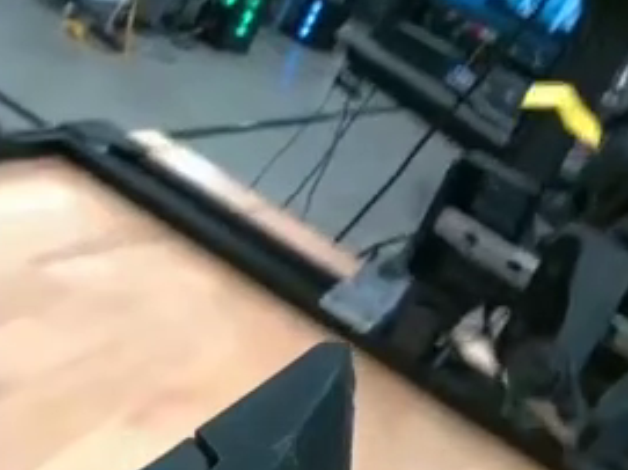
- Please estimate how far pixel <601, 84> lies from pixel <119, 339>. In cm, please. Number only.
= 38.7
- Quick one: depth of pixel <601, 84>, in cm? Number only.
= 53.5
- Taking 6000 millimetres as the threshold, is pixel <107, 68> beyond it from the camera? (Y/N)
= N
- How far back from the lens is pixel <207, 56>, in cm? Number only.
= 484.1
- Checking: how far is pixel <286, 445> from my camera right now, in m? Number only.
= 0.073
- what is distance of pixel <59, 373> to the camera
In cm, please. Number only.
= 46.9
